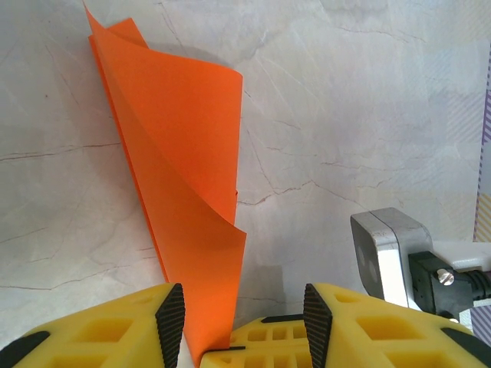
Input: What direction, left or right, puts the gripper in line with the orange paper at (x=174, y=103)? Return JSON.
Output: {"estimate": "left"}
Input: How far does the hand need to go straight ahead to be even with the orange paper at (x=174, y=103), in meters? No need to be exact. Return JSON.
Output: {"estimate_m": 0.07}
